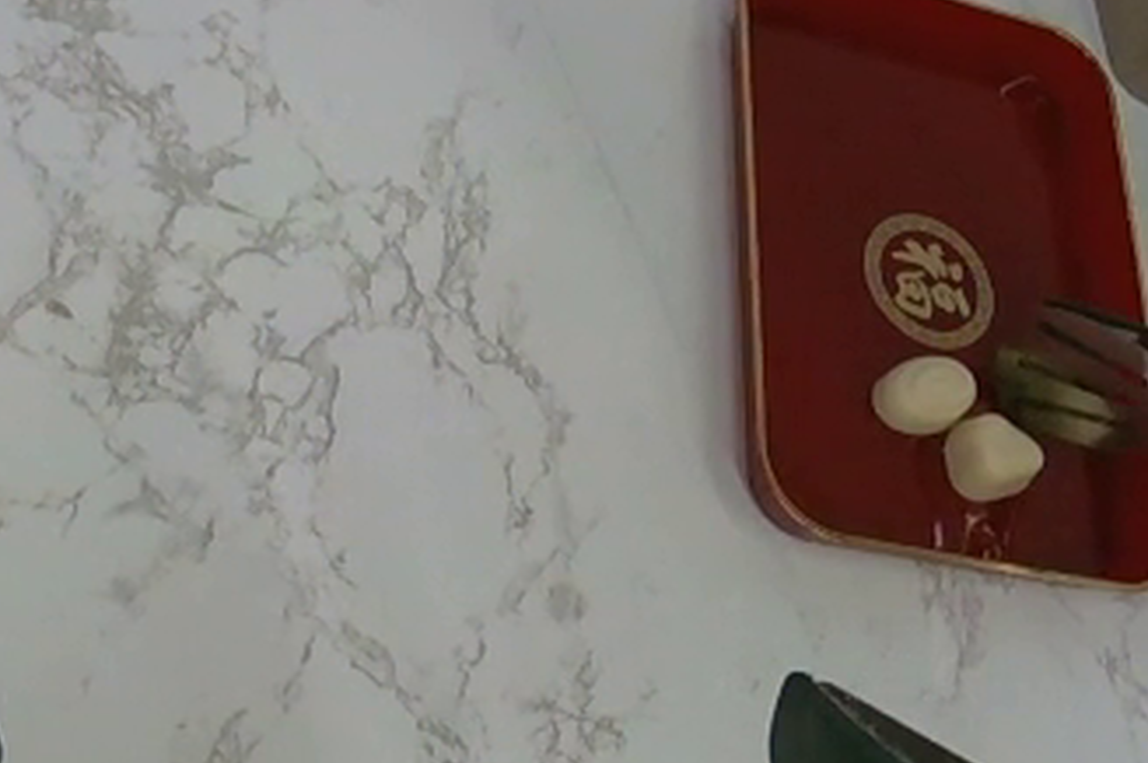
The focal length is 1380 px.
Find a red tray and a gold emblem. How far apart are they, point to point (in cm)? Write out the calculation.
Red tray: at (925, 141), depth ≈ 53.0 cm
Gold emblem: at (925, 274), depth ≈ 50.6 cm
Offset in the image plane ≈ 5.8 cm
Depth offset = 53.0 - 50.6 = 2.4 cm
Straight-line distance = sqrt(offset in the image plane^2 + depth offset^2) = sqrt(5.8^2 + 2.4^2) = 6.3 cm
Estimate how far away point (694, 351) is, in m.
0.467
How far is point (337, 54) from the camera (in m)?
0.465
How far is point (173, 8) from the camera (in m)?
0.452
